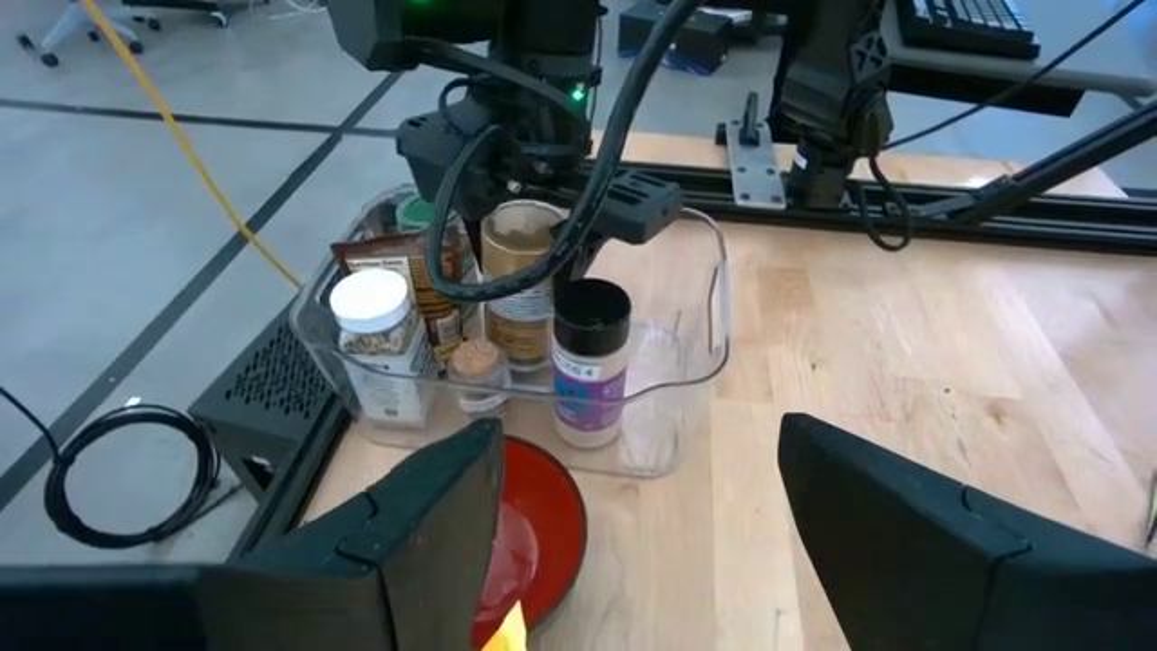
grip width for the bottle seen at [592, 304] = 4.3 cm
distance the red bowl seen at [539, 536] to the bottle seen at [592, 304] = 12.9 cm
